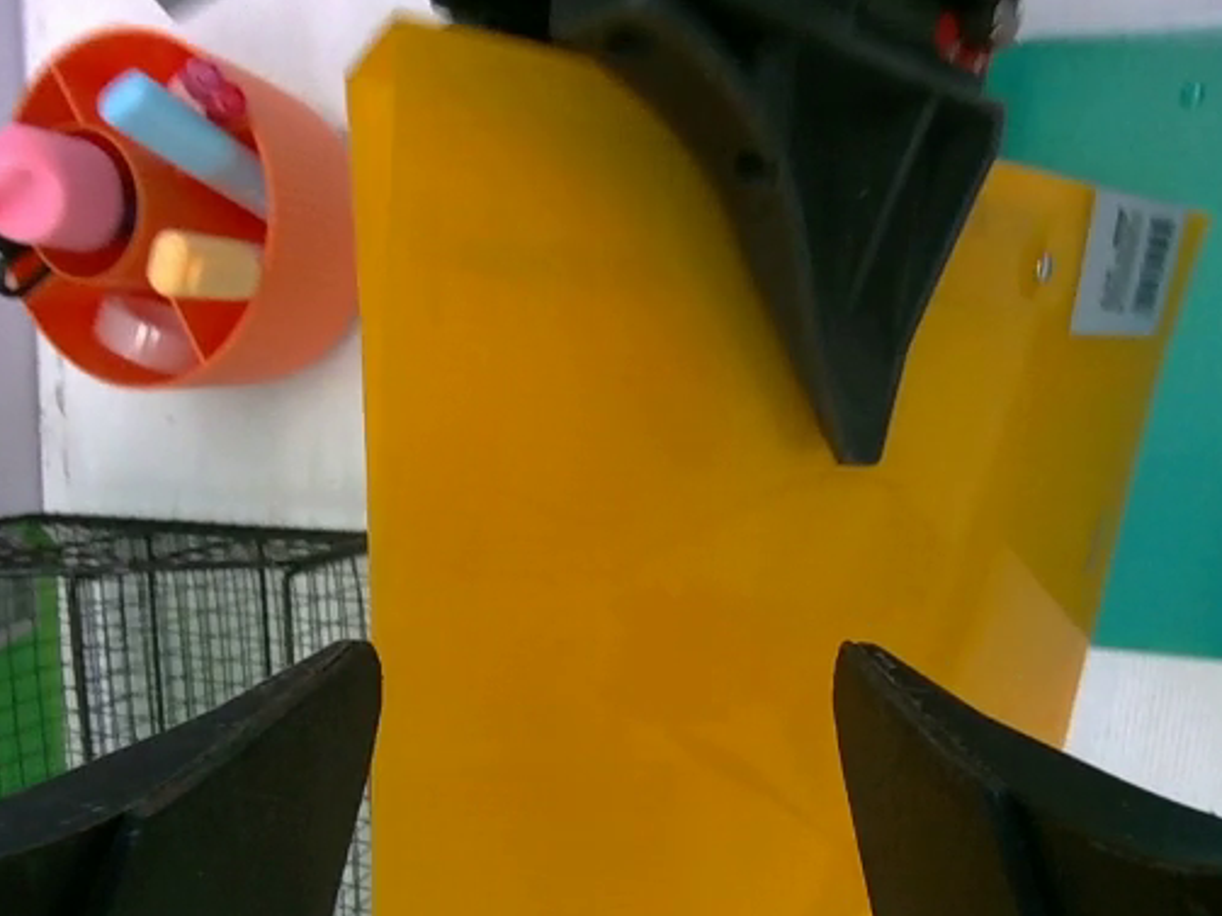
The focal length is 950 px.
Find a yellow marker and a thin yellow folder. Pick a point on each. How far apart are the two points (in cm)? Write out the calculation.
Yellow marker: pixel (188, 263), depth ≈ 34.5 cm
Thin yellow folder: pixel (625, 550), depth ≈ 18.4 cm
Gap across the image ≈ 19.5 cm
Depth gap = 34.5 - 18.4 = 16.1 cm
Straight-line distance = √(gap across the image² + depth gap²) = √(19.5² + 16.1²) = 25.3 cm
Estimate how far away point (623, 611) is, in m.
0.188
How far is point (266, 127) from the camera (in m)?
0.385
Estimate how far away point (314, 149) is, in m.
0.417
